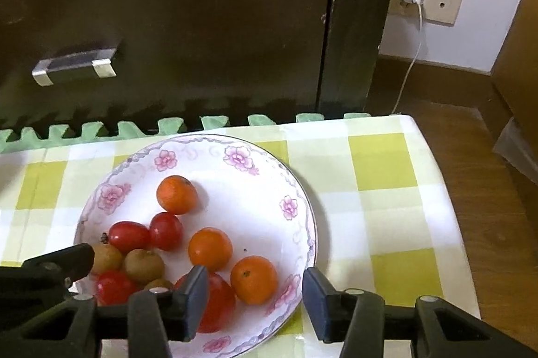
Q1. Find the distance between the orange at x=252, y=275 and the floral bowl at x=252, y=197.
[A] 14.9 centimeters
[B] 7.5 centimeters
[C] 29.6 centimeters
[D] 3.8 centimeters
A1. B

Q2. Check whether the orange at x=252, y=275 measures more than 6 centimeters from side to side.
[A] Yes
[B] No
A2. B

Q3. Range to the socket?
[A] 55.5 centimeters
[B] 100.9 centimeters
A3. A

